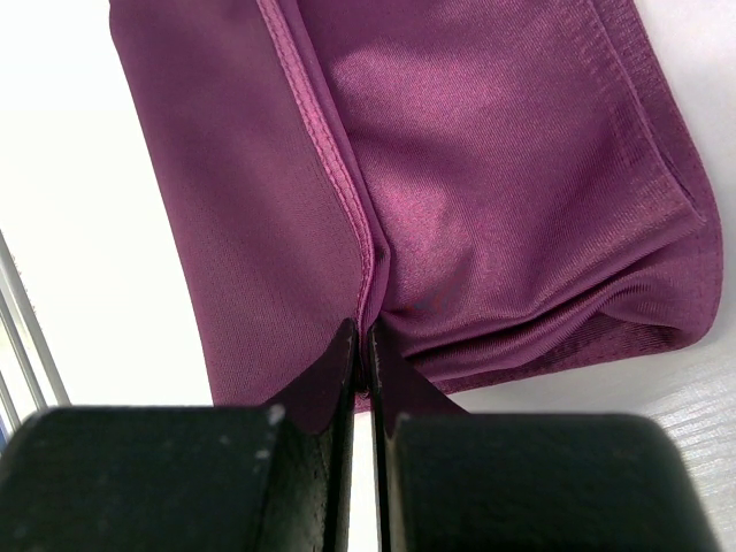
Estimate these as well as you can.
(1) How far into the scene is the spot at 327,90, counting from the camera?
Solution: 0.151 metres.
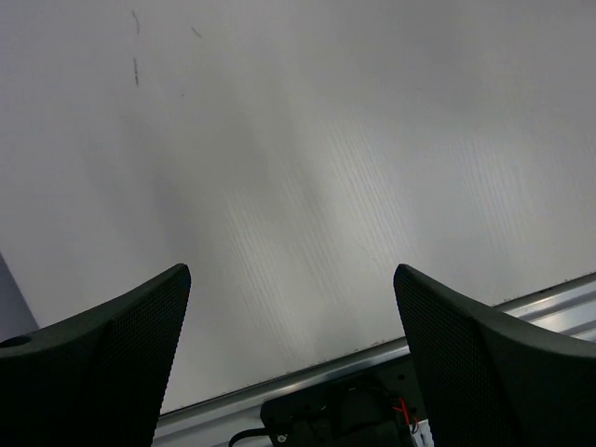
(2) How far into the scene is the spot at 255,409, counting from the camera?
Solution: 0.383 metres.
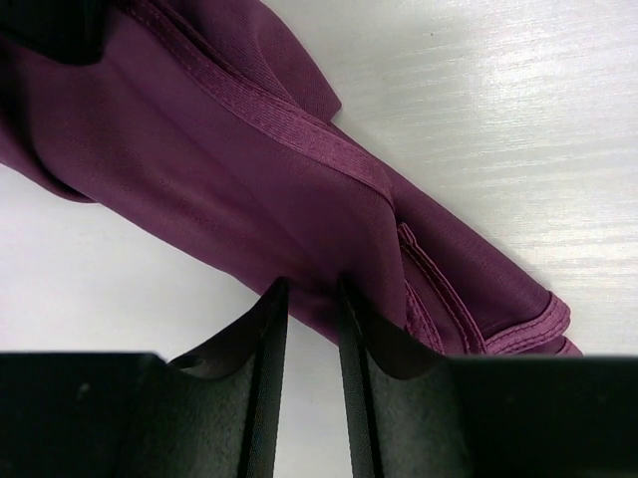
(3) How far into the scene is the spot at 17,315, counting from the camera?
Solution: 0.210 metres.
